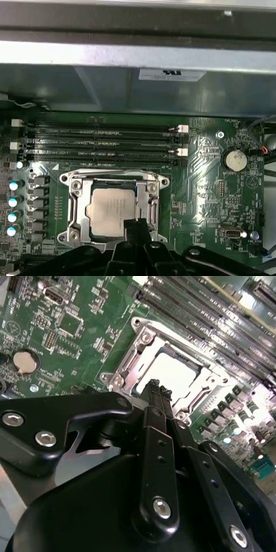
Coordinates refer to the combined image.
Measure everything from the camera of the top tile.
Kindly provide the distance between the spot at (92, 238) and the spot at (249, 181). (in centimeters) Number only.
15.8
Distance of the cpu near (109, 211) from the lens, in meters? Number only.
0.204
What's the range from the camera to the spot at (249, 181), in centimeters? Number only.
22.4
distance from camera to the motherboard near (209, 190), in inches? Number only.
8.7
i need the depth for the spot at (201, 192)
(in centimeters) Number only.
22.0
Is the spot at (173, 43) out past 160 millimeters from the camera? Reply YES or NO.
NO
